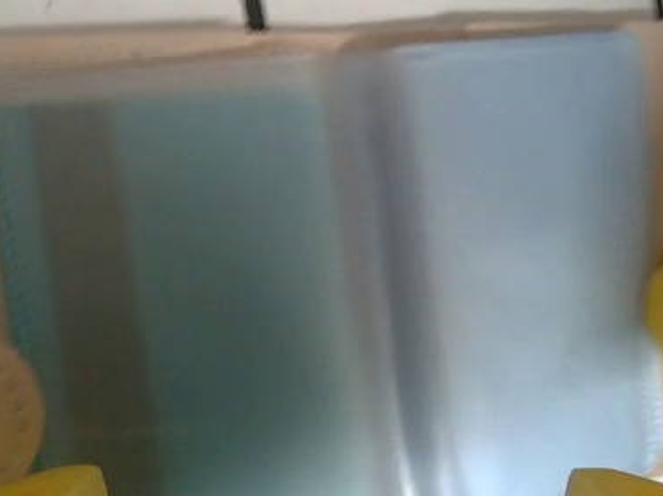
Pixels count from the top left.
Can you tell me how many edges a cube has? A cube has 12 edges.
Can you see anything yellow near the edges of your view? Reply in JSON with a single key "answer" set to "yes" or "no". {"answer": "yes"}
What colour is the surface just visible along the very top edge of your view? White or off-white
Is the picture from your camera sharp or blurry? The picture is blurry.
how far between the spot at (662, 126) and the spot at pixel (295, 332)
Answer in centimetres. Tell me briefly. Close to 9.8cm.
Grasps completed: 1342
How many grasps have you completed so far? I have completed 1342 grasps so far.
